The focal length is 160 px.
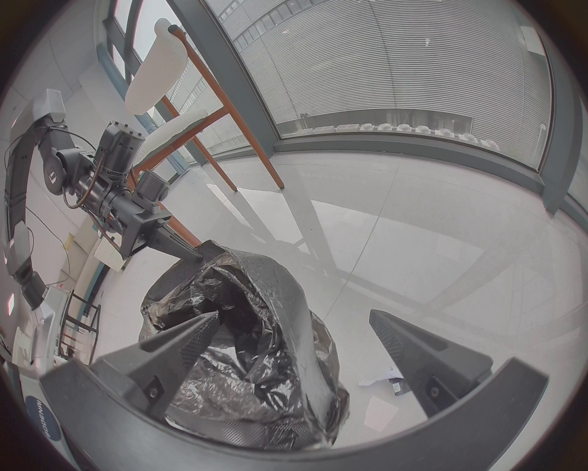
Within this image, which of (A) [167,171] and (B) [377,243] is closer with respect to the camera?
(B) [377,243]

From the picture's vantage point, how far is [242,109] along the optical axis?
2.479 feet

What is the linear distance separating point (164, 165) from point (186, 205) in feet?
5.871

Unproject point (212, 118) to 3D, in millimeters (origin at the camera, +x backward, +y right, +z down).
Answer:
(-420, -268, -393)

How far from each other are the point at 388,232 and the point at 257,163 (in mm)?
965

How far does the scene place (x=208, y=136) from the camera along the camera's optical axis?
1.406 metres

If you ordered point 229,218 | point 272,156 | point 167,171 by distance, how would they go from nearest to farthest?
1. point 229,218
2. point 272,156
3. point 167,171

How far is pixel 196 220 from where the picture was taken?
88.8 centimetres

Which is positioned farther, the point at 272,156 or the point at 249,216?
the point at 272,156

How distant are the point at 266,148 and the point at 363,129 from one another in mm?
614

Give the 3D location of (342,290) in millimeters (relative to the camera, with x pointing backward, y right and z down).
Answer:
(-346, 116, 126)

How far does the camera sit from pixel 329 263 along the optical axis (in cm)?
39.9

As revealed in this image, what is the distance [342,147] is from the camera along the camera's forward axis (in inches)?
27.90

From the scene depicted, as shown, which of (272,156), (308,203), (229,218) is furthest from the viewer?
(272,156)

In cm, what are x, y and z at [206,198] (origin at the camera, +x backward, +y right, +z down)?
(-103.5, -61.5, -27.0)

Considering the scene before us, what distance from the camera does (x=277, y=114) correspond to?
84.4 centimetres

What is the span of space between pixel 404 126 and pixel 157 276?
1.492 meters

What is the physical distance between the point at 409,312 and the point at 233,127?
62.94 inches

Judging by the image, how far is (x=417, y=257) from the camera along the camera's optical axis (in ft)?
1.021

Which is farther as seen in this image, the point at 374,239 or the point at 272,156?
the point at 272,156

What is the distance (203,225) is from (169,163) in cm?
236.3

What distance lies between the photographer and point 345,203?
0.500 meters

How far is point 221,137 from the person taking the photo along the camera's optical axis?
52.69 inches
